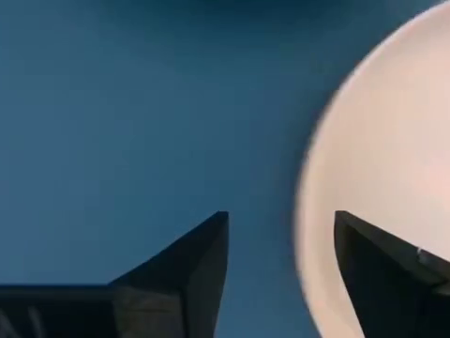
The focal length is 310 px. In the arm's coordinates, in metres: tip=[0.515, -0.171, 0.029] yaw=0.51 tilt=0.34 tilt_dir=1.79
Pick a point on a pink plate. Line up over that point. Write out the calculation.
Pink plate: pixel (437, 160)
Where the gripper would land: (268, 212)
Error right in the image ~ 0.076 m
Error up in the image ~ 0.024 m
Image right, in the arm's axes = (cos(yaw), sin(yaw)) = (cos(0.51), sin(0.51)) = (0.873, 0.488)
Image up, in the arm's axes = (-sin(yaw), cos(yaw)) = (-0.488, 0.873)
Move = error right * image right + error up * image up = 0.076 * (0.873, 0.488) + 0.024 * (-0.488, 0.873) = (0.055, 0.058) m
Goal = tip + move = (0.515, -0.171) + (0.055, 0.058) = (0.570, -0.113) m
Length of the move = sqrt(0.055**2 + 0.058**2) = 0.080 m
Lined up to begin with (within 0.02 m)? 0.080 >= 0.02, so no
